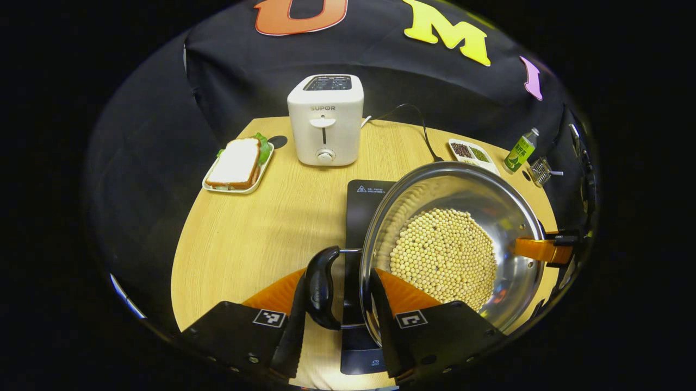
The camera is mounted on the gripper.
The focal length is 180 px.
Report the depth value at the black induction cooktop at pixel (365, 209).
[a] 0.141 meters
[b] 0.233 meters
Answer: [b] 0.233 meters
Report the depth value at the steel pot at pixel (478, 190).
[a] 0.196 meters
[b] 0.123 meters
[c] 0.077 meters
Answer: [a] 0.196 meters
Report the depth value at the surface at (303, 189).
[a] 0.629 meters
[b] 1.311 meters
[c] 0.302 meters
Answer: [c] 0.302 meters
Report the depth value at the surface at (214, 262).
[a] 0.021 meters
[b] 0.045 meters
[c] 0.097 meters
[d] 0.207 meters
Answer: [d] 0.207 meters
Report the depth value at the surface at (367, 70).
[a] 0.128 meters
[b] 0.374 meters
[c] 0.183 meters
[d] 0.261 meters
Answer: [b] 0.374 meters
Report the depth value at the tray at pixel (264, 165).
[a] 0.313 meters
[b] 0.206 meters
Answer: [a] 0.313 meters
